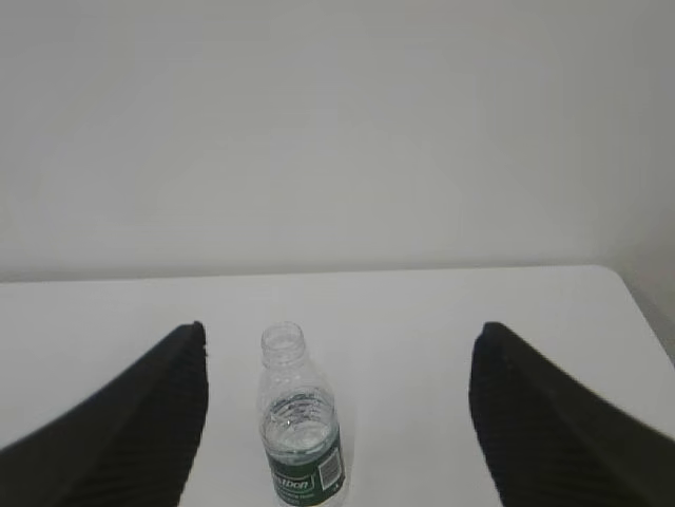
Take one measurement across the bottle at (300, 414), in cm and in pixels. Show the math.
True size ≈ 5.5 cm
Endpoints: (260, 421), (336, 408)
Size in the image = sqrt((336 - 260)^2 + (421 - 408)^2) = 77 px
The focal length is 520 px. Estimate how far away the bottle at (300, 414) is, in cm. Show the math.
Depth = focal length * true size / size in the image = 520 * 5.5 / 77 = 37.1 cm
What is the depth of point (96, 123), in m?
0.613
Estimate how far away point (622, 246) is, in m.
0.667
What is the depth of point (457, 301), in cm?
62.5
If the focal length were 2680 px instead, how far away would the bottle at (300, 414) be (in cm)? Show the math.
Depth = focal length * true size / size in the image = 2680 * 5.5 / 77 = 191.4 cm
